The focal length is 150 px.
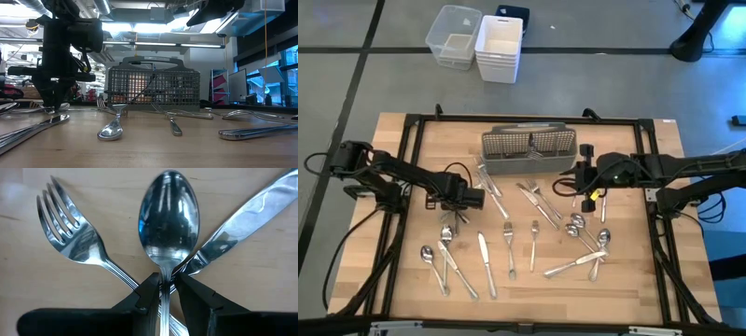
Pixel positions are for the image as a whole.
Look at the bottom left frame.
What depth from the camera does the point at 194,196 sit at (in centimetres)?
8.4

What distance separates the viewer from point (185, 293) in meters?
0.081

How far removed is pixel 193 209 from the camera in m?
0.084

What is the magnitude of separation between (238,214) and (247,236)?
0.046ft

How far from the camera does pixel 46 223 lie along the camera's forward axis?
0.102m

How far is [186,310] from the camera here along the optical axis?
0.081 metres

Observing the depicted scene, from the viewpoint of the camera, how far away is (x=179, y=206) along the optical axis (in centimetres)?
8.4

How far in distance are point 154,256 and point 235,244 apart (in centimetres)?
4.8

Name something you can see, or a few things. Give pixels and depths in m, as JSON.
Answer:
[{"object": "fork", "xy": [70, 234], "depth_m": 0.101}, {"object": "spoon", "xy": [168, 220], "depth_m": 0.086}, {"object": "knife", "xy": [251, 214], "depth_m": 0.083}]

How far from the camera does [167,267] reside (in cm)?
9.1

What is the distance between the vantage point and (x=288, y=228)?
0.085m

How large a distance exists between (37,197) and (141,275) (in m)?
0.089

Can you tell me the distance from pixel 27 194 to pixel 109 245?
6.8 cm

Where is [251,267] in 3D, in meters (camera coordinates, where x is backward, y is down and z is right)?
(-0.093, 0.008, 0.062)

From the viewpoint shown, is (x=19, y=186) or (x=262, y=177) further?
(x=19, y=186)

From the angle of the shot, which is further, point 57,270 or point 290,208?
point 57,270

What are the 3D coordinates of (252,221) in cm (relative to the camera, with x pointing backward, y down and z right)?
(-8.3, -1.8, 5.7)

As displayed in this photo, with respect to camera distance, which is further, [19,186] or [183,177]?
[19,186]
